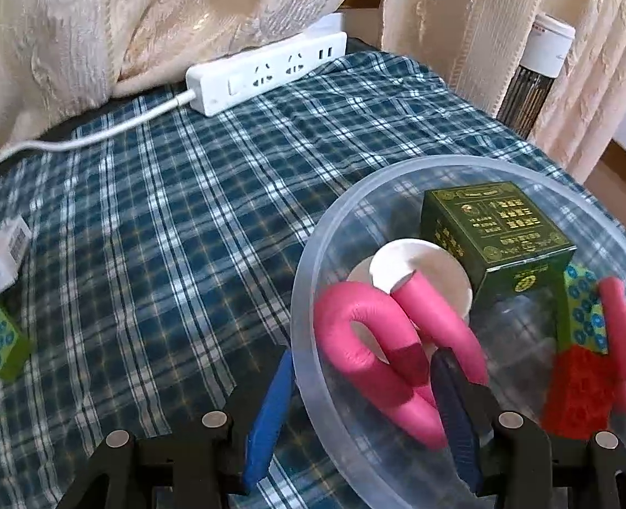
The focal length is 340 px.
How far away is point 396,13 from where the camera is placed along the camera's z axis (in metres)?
0.369

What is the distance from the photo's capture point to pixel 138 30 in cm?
25.9

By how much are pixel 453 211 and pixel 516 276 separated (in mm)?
45

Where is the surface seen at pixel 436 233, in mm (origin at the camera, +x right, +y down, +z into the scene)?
(63, -11, 168)

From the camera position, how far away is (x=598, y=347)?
0.425ft

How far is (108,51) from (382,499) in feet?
1.201

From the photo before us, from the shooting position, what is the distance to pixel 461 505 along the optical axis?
0.348ft

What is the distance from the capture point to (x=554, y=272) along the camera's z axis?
0.488 ft

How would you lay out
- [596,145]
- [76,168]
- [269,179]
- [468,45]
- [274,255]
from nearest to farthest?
[274,255], [269,179], [76,168], [468,45], [596,145]

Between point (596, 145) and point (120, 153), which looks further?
point (596, 145)

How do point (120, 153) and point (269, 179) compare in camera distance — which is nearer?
point (269, 179)

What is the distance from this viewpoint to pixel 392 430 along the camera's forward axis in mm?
130

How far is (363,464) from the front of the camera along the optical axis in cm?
9.4

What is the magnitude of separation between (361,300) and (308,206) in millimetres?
106

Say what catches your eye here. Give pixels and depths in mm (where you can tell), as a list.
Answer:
- red brick [576, 387]: 115 mm
- green box [497, 232]: 149 mm
- white power strip [265, 71]: 289 mm
- white cup [430, 272]
- clear plastic bowl [336, 450]

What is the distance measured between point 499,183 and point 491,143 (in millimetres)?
109

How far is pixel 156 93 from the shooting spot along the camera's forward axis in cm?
30.5

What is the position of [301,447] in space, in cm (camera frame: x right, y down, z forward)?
(-0.7, 8.0, 12.6)
